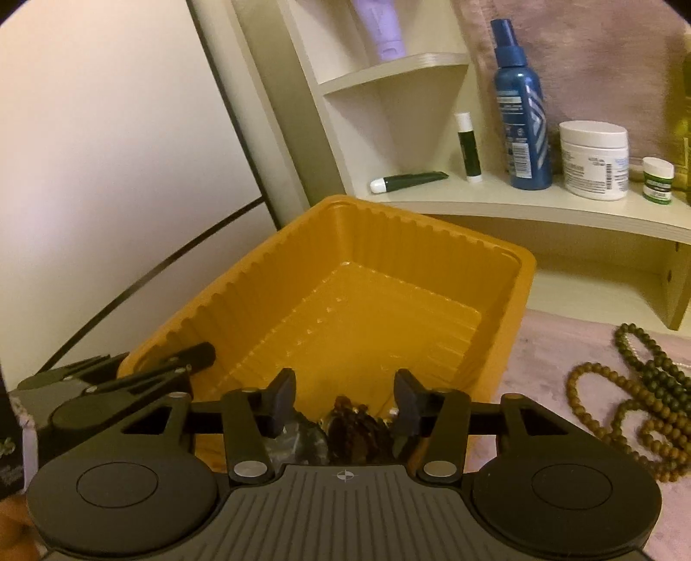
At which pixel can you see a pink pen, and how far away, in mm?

I don't see a pink pen.

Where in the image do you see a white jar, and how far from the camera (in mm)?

column 594, row 160, 174 mm

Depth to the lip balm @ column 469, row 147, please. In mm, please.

It's roughly 264 mm from the lens.

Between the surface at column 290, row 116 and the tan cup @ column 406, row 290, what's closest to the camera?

I can't see the tan cup here.

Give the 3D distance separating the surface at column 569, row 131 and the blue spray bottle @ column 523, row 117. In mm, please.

I'd say 41 mm.

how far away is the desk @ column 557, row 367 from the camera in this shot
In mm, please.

I'd say 202 mm.

